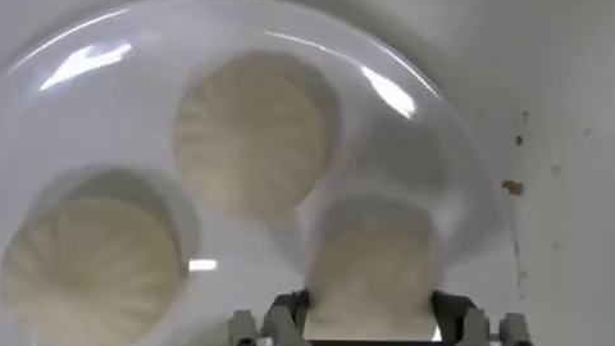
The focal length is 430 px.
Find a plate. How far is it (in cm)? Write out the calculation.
Position in the image: (62, 133)
Opposite edges: (122, 7), (223, 319)
Size in pixels = √((223 − 122)² + (319 − 7)²) = 328 px
Real size ≈ 17.0 cm
Depth = focal length × real size / size in pixels = 430 × 17.0 / 328 = 22.3 cm
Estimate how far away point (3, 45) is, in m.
0.224
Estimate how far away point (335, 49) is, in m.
0.227
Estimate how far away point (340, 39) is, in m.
0.225
